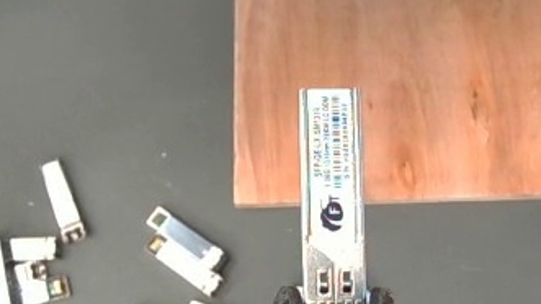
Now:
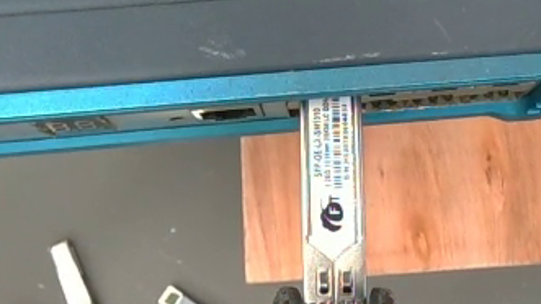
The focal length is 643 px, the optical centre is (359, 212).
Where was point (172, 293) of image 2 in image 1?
[160, 213]
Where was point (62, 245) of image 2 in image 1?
[54, 164]
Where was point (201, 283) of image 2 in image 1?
[190, 206]
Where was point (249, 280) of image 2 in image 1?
[236, 201]
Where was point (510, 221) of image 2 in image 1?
[494, 155]
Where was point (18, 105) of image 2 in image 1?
out of view
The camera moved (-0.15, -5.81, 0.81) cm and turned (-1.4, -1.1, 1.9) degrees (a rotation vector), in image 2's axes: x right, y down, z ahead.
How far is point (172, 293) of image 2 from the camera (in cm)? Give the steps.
Same point in image 1: (160, 213)
Lens distortion: small
Without the rotation = (160, 213) rotated by (1.4, 1.1, -1.9) degrees = (173, 204)
Disparity in y = 204 - 293 = -89 px
Pixels from centre = 204 - 212 = -8 px
Depth = (focal length * move down - pixels from centre * move ahead) / disparity = (643 * (-5.81) - (-8) * 0.81) / (-89) = (-3735.83 - (-6.48)) / (-89) = -3729.35 / (-89) = 41.9 cm
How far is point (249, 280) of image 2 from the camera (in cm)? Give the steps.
Same point in image 1: (236, 201)
Lens distortion: small
Without the rotation = (236, 201) rotated by (1.4, 1.1, -1.9) degrees = (248, 189)
Disparity in y = 189 - 280 = -91 px
Pixels from centre = 189 - 212 = -23 px
Depth = (focal length * move down - pixels from centre * move ahead) / disparity = (643 * (-5.81) - (-23) * 0.81) / (-91) = (-3735.83 - (-18.63)) / (-91) = -3717.2 / (-91) = 40.8 cm
